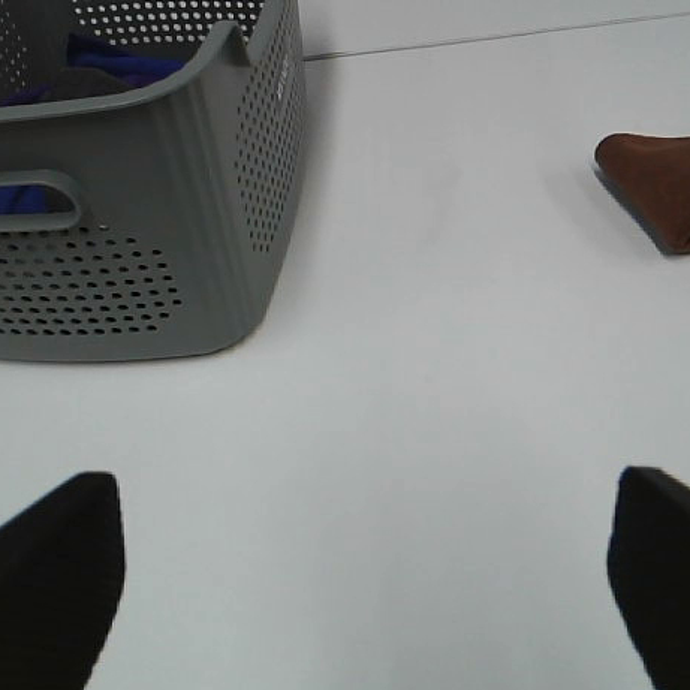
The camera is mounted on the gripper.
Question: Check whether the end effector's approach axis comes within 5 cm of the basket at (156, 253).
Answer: no

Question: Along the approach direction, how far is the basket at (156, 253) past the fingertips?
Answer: Looking down the gripper's axis, the fingertips are behind the basket at (156, 253) by 11.2 in.

